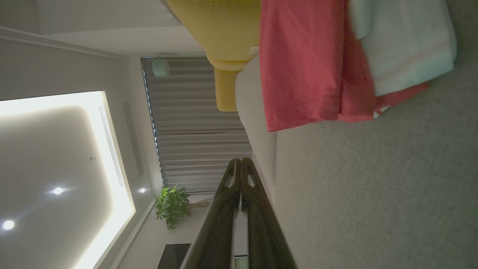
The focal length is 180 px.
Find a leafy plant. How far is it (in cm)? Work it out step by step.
Pixel: (171, 202)
Edge pixels: (155, 208), (187, 206)
Apparent size = √((187 - 155)² + (208 - 206)²) = 32 px
Actual size ≈ 60.9 cm
Depth = focal length × actual size / apparent size = 180 × 60.9 / 32 = 342.6 cm
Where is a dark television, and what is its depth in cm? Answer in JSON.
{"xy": [174, 251], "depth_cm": 287.2}
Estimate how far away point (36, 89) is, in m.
1.78
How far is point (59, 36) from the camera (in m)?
1.67
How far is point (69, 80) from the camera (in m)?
2.19
